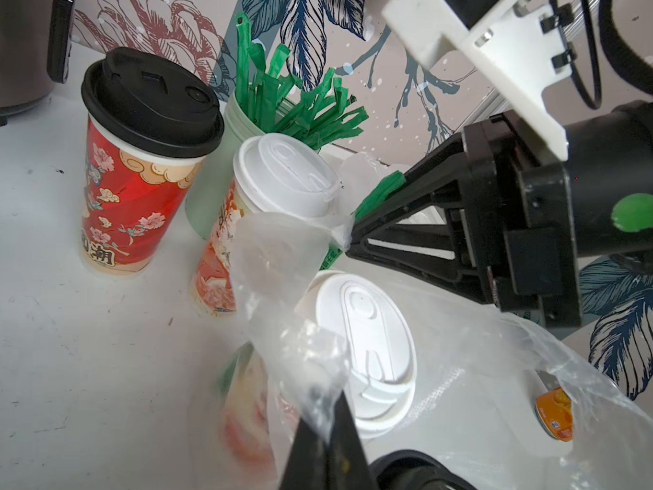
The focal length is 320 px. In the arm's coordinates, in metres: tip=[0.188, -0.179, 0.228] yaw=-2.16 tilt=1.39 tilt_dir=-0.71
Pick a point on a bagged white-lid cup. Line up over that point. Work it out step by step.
Bagged white-lid cup: at (363, 349)
Spot straight below the gripper: below the picture
Offset right in the picture ≈ 0.045 m
Offset up in the picture ≈ 0.044 m
Picture right, in the arm's axes = (cos(yaw), sin(yaw)) = (cos(-2.16), sin(-2.16)) = (-0.556, -0.831)
Picture up, in the arm's axes = (-sin(yaw), cos(yaw)) = (0.831, -0.556)
Move = offset right * picture right + offset up * picture up = 0.045 * (-0.556, -0.831) + 0.044 * (0.831, -0.556) = (0.012, -0.062) m
Target = tip + move = (0.188, -0.179) + (0.012, -0.062) = (0.200, -0.241) m
Length of the move = sqrt(0.012^2 + (-0.062)^2) = 0.063 m
Lined up to begin with (within 0.02 m)? 0.063 >= 0.02, so no
